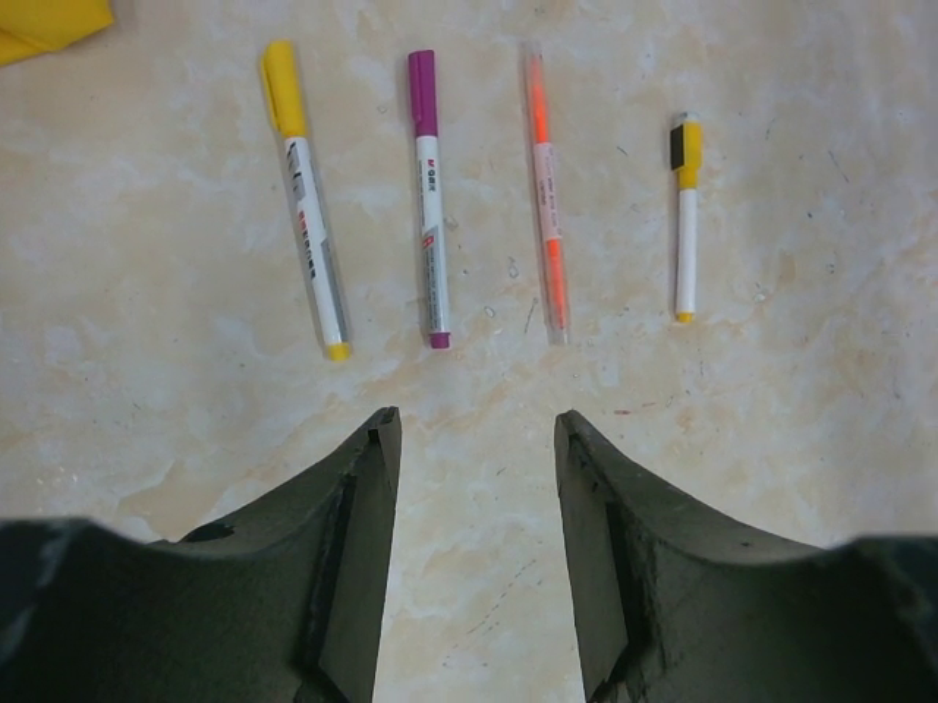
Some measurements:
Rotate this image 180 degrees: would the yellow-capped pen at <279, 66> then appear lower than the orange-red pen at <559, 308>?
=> yes
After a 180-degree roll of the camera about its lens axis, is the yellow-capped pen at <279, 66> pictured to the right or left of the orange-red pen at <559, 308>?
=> right
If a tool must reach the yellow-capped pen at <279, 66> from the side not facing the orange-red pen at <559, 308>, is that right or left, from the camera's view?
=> left
